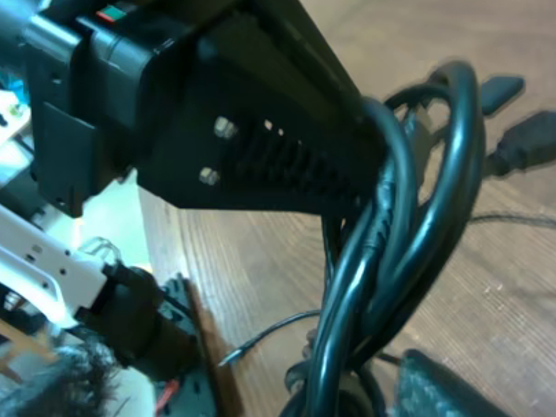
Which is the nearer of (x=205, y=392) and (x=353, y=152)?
(x=353, y=152)

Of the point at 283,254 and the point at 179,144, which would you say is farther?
the point at 283,254

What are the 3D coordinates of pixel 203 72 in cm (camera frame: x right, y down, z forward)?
(-1.9, -3.5, 11.2)

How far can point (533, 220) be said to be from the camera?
0.419 m

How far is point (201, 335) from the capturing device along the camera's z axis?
1.728 feet

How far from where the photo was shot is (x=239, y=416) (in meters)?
0.445

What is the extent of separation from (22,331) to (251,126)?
2.161 metres

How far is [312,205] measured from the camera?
14.4 centimetres

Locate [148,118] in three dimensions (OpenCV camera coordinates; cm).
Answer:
(-3.2, -2.2, 10.8)

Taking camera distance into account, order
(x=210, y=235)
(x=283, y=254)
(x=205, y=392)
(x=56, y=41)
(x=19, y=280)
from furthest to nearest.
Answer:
(x=210, y=235)
(x=283, y=254)
(x=205, y=392)
(x=19, y=280)
(x=56, y=41)

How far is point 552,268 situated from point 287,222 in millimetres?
317

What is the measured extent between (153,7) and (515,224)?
40.9 centimetres

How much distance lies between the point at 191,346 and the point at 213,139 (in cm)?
40.9

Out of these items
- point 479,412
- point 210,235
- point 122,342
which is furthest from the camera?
point 210,235

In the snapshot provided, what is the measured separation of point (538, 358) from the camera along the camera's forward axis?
1.119 ft

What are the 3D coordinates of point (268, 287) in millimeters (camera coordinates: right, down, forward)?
(-13, 97, 548)

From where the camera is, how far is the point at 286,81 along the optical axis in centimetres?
12.1

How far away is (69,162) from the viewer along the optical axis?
115 mm

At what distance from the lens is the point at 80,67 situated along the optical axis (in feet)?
0.316

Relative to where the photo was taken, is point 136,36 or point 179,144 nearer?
point 136,36

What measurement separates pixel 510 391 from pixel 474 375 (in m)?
0.027

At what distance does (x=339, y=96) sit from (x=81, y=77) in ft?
0.231

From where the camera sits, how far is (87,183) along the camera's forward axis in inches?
4.66
